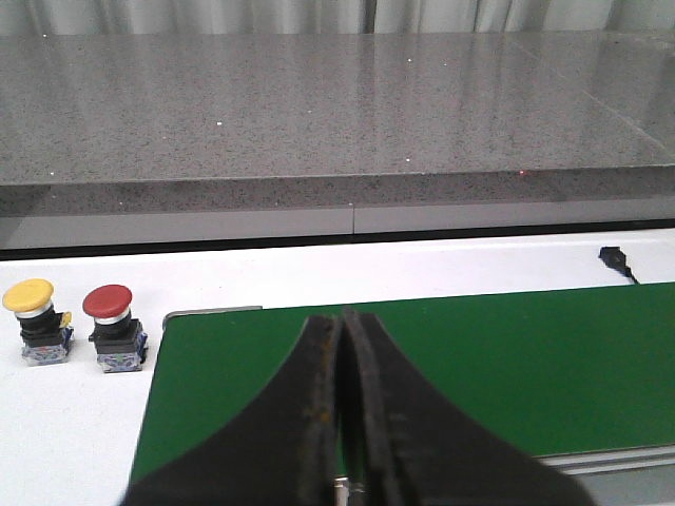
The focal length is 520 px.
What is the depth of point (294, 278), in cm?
57.0
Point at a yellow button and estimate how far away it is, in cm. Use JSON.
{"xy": [32, 294], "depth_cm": 43.7}
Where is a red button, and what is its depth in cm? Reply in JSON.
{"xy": [109, 300], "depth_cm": 43.0}
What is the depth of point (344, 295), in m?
0.549
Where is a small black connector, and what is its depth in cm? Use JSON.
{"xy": [613, 255], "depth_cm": 58.7}
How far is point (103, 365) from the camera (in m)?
0.457
